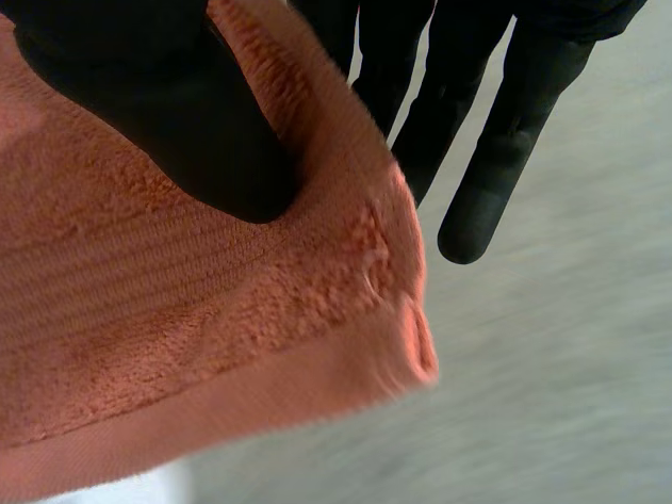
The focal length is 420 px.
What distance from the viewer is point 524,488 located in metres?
0.556

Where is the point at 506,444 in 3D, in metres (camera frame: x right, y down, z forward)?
(0.224, 0.254, 0.552)

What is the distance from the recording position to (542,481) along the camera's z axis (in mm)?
556

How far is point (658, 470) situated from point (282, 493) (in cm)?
49.6

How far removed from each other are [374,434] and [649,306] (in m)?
0.390

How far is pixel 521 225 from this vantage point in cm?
53.2

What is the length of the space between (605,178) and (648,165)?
0.180ft

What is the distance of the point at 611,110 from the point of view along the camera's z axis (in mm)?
521

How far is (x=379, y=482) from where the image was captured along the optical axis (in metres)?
0.557

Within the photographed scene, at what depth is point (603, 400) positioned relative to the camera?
0.547m

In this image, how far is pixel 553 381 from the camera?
0.546 metres

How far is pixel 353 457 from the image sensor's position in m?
0.554

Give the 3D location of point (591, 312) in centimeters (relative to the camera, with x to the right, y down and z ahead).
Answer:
(32.9, 7.8, 53.9)

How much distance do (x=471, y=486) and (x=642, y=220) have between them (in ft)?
1.346

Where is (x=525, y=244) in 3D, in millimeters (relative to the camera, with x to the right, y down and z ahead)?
(241, -10, 534)

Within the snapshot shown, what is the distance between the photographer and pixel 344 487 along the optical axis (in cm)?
55.7

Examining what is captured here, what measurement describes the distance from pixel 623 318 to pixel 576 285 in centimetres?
7.5

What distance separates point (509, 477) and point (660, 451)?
0.654ft
